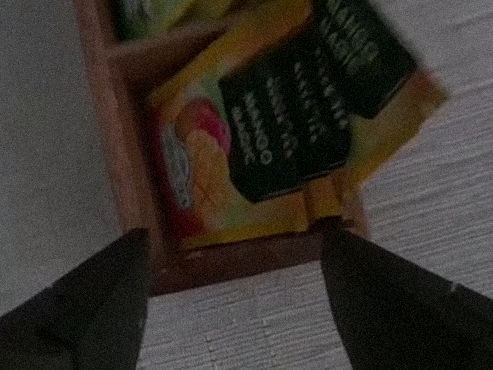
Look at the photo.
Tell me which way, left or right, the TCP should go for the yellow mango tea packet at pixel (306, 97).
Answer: I'd say right.
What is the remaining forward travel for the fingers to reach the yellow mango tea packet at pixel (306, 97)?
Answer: Roughly 3.3 centimeters.
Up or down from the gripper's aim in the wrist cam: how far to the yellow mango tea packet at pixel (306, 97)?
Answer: About 2.8 centimeters up.
